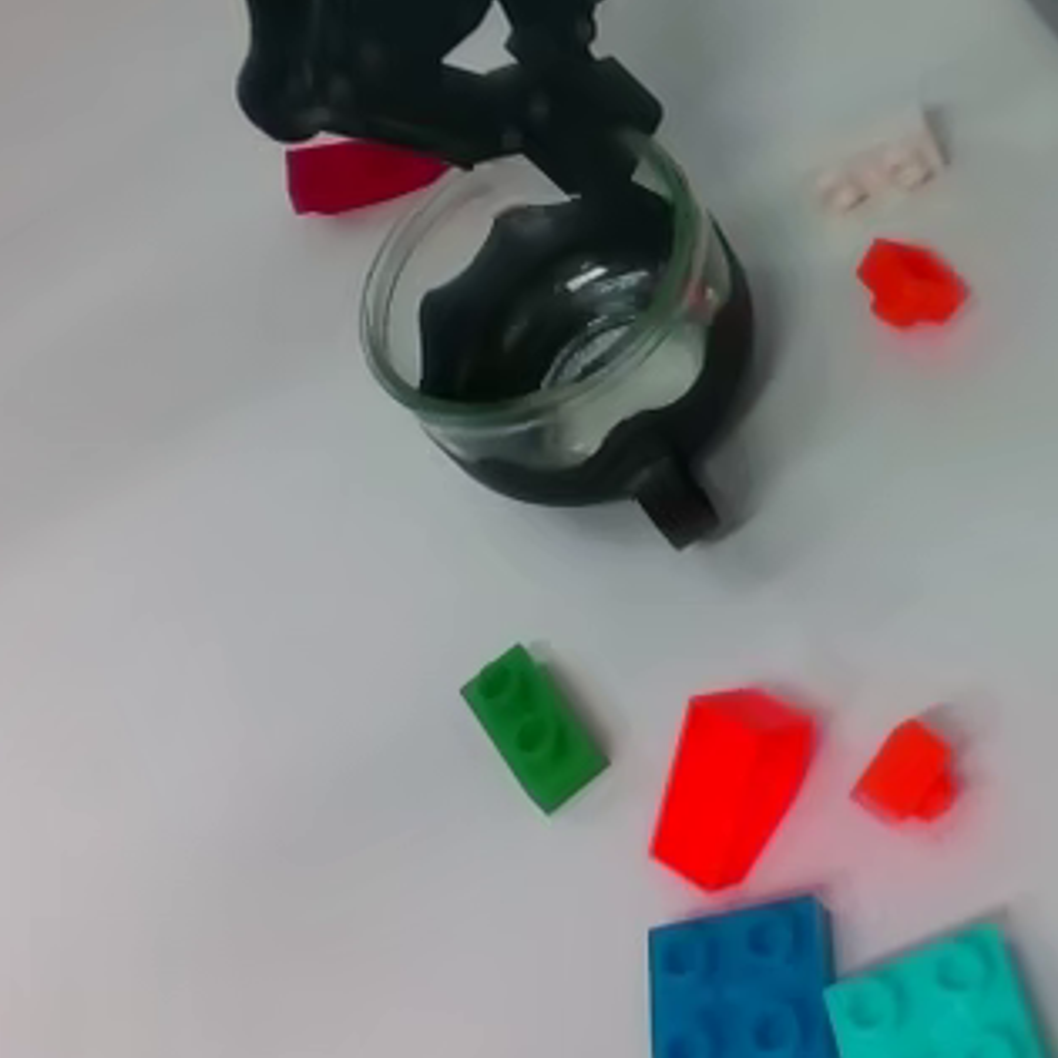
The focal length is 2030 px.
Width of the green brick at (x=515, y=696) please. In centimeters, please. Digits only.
1.6
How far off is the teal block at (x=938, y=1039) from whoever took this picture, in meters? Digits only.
0.331
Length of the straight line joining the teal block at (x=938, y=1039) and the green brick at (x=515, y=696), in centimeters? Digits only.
11.3
